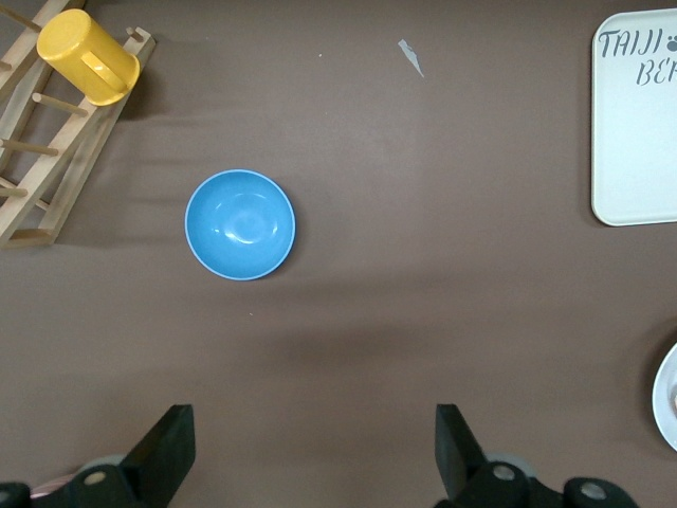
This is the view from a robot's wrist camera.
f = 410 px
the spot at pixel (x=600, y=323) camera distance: 0.56 metres
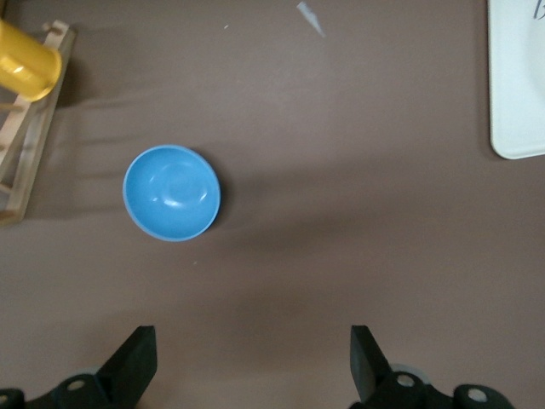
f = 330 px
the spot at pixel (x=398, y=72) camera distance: 0.45 metres
